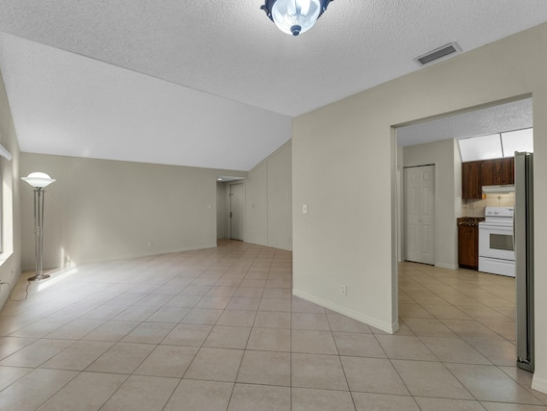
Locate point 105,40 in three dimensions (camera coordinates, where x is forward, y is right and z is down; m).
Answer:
(1.81, -1.22, -1.19)

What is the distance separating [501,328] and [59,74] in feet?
18.6

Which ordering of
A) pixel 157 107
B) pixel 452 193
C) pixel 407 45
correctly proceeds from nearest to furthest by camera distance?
pixel 407 45, pixel 157 107, pixel 452 193

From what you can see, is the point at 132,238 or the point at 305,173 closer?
the point at 305,173

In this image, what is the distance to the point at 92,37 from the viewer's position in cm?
176

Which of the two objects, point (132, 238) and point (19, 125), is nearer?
point (19, 125)

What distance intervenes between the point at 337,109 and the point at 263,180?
4.76 meters

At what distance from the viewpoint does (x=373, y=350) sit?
2271 mm

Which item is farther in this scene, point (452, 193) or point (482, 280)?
point (452, 193)

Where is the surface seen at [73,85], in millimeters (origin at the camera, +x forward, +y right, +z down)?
(3233, -2602, -1561)

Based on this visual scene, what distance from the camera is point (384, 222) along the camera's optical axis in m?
2.61

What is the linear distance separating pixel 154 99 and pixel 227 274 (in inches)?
123

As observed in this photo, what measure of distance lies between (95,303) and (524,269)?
4.46 metres

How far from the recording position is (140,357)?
6.94 feet

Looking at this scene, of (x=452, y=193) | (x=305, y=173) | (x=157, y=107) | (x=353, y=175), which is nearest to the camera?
(x=353, y=175)

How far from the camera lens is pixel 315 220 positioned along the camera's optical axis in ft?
10.7

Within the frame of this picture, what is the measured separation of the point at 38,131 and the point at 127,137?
4.29 feet

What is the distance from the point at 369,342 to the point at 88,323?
113 inches

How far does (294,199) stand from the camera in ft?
11.8

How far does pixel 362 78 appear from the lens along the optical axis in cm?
248

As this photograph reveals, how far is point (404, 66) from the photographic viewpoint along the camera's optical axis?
228 cm

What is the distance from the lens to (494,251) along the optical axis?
4621mm

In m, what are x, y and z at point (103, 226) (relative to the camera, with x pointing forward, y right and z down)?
(5.52, -3.76, 0.46)
